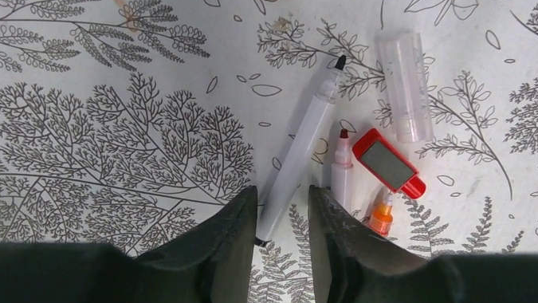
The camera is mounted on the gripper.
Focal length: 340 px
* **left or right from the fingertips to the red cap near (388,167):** Right
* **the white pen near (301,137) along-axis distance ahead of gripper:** 1.4 cm
